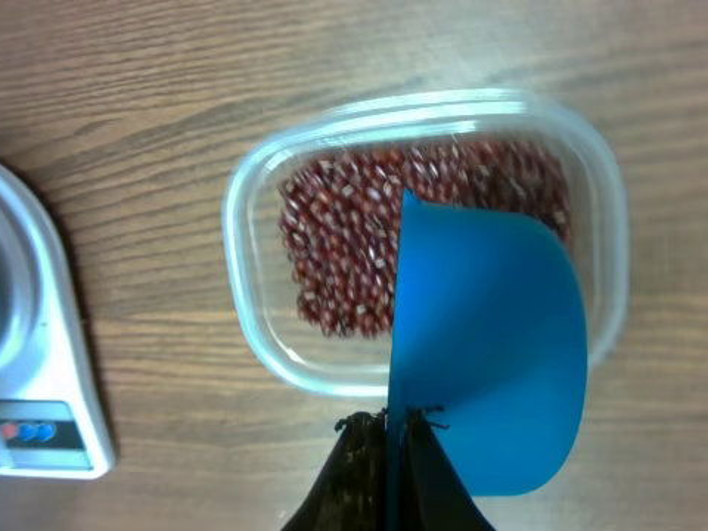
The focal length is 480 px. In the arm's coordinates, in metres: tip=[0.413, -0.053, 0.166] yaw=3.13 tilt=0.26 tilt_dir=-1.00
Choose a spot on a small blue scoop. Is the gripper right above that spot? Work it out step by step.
Small blue scoop: pixel (487, 334)
Going straight down, the gripper lands at: (447, 262)
Error right in the image ≈ 0.017 m
Error up in the image ≈ 0.018 m (measured in the arm's xy plane; from this camera angle, the point appears below the landing spot)
Image right, in the arm's axes = (cos(yaw), sin(yaw)) = (cos(3.13), sin(3.13)) = (-1.000, 0.012)
Image up, in the arm's axes = (-sin(yaw), cos(yaw)) = (-0.012, -1.000)
Move = error right · image right + error up · image up = 0.017 · (-1.000, 0.012) + 0.018 · (-0.012, -1.000) = (-0.017, -0.018) m
Goal = tip + move = (0.413, -0.053) + (-0.017, -0.018) = (0.396, -0.071) m
Distance to move = √((-0.017)² + (-0.018)²) = 0.025 m
Lined up (within 0.02 m)? 0.025 ≥ 0.02, so no
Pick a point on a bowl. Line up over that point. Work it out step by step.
Bowl: pixel (331, 376)
Going straight down, the gripper lands at: (447, 262)
Error right in the image ≈ -0.047 m
Error up in the image ≈ -0.039 m
Image right, in the arm's axes = (cos(yaw), sin(yaw)) = (cos(3.13), sin(3.13)) = (-1.000, 0.012)
Image up, in the arm's axes = (-sin(yaw), cos(yaw)) = (-0.012, -1.000)
Move = error right · image right + error up · image up = -0.047 · (-1.000, 0.012) + (-0.039) · (-0.012, -1.000) = (0.047, 0.038) m
Goal = tip + move = (0.413, -0.053) + (0.047, 0.038) = (0.460, -0.015) m
Distance to move = √(0.047² + 0.038²) = 0.060 m
Lined up before moving (within 0.02 m)? 0.060 ≥ 0.02, so no
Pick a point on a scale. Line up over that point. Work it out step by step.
Scale: pixel (22, 427)
Going straight down, the gripper lands at: (447, 262)
Error right in the image ≈ -0.276 m
Error up in the image ≈ -0.119 m
Image right, in the arm's axes = (cos(yaw), sin(yaw)) = (cos(3.13), sin(3.13)) = (-1.000, 0.012)
Image up, in the arm's axes = (-sin(yaw), cos(yaw)) = (-0.012, -1.000)
Move = error right · image right + error up · image up = -0.276 · (-1.000, 0.012) + (-0.119) · (-0.012, -1.000) = (0.277, 0.116) m
Goal = tip + move = (0.413, -0.053) + (0.277, 0.116) = (0.690, 0.063) m
Distance to move = √(0.277² + 0.116²) = 0.300 m
Lined up before moving (within 0.02 m)? 0.300 ≥ 0.02, so no
